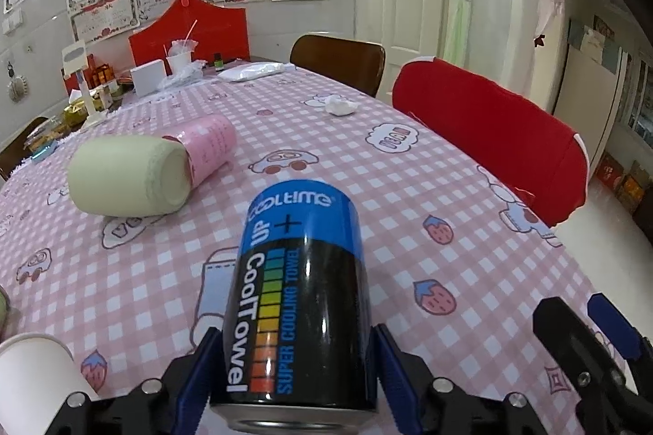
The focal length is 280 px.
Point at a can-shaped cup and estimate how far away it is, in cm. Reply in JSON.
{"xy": [299, 300], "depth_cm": 9.4}
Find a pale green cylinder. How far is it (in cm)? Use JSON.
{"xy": [128, 177], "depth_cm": 17.8}
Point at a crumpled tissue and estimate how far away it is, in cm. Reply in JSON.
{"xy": [340, 105], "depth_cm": 33.9}
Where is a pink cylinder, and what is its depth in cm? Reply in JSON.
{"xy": [210, 138], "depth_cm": 22.5}
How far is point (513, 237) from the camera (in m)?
0.195
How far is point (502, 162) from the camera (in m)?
0.375
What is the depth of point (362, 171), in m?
0.255
